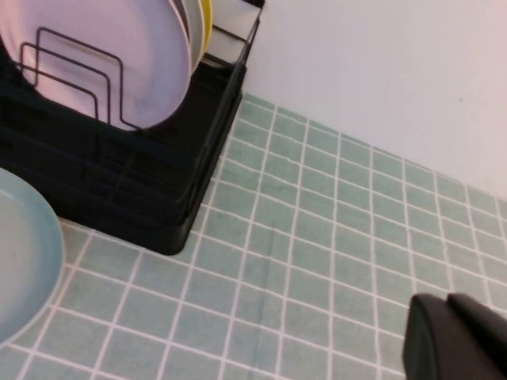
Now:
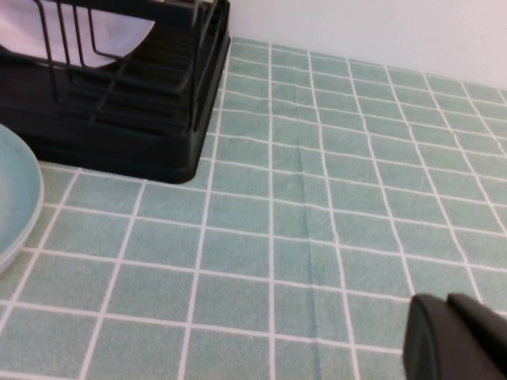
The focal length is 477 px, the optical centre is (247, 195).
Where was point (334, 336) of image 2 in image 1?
out of view
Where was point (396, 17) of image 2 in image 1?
[389, 113]
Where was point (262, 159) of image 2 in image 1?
[241, 238]
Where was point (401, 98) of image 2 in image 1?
[375, 186]
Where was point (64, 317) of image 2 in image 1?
[66, 370]
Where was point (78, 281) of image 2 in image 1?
[80, 340]
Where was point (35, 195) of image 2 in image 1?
[58, 263]
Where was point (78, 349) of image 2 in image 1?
out of view
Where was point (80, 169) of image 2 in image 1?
[93, 230]
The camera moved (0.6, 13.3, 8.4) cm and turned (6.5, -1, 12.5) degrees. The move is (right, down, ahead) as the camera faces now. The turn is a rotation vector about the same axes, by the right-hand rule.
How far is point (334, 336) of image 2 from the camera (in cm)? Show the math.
Match in image 1: out of view, so can't triangulate
Depth ≈ 29.0 cm
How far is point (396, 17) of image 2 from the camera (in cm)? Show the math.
Match in image 1: (389, 113)
Lens distortion: small
Without the rotation = (389, 113) rotated by (-6.5, 1, -12.5) degrees = (381, 138)
Shift in y = 138 - 17 = 121 px
Pixels from centre = 138 - 195 = -57 px
Depth = (focal length * move down - pixels from centre * move ahead) / shift = (477 * 13.3 - (-57) * 8.4) / 121 = (6344.1 - (-478.8)) / 121 = 6822.9 / 121 = 56.4 cm
